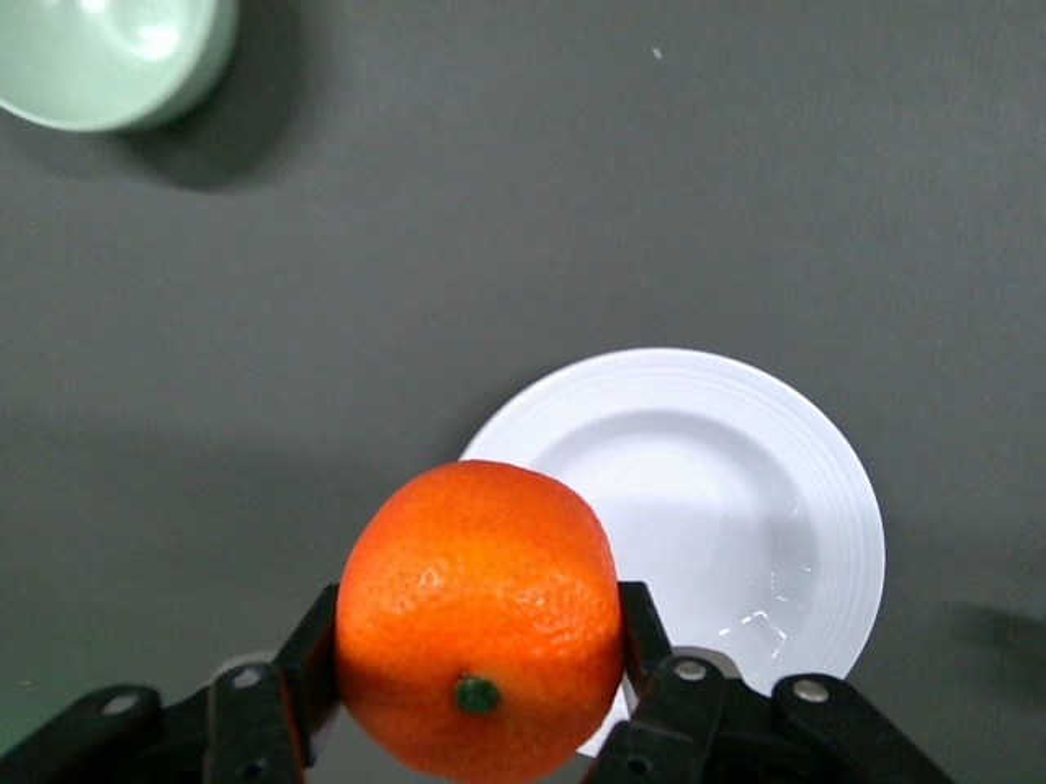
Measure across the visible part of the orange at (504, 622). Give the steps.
Physical size ~ 5.9 cm
Endpoints: (337, 622), (621, 622)
Apparent size = 621 - 337 = 284 px
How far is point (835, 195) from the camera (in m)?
0.31
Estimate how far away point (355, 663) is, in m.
0.13
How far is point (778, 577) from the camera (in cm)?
33.1
